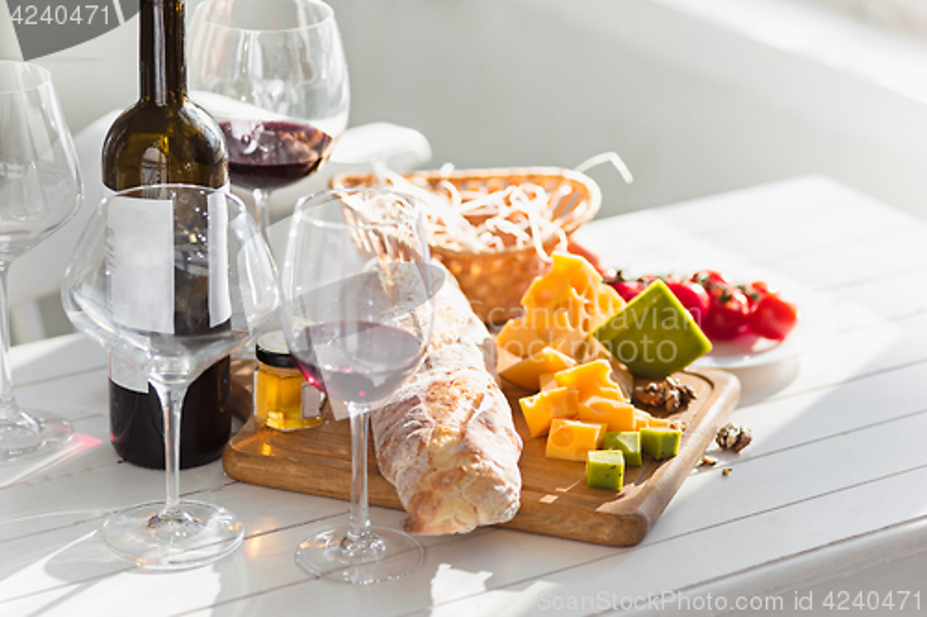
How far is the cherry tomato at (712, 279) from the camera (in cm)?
172.6
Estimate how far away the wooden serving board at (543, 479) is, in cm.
144.5
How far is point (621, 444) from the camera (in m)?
1.46
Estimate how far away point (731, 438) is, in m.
1.51
